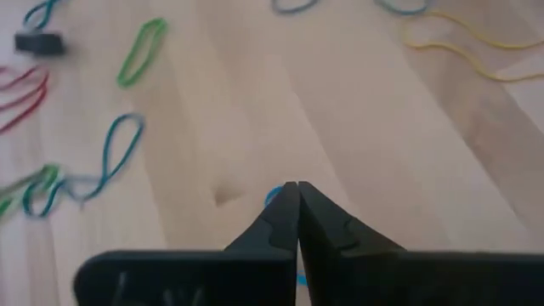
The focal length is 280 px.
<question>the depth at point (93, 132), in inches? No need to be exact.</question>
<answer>10 in</answer>
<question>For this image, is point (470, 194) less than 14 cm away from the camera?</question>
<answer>No</answer>
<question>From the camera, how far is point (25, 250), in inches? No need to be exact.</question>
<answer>9 in</answer>
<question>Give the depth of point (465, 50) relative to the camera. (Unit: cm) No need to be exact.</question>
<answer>22 cm</answer>
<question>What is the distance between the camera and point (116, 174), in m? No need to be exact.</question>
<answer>0.23 m</answer>
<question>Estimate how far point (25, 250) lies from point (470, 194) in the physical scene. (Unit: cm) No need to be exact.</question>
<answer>34 cm</answer>
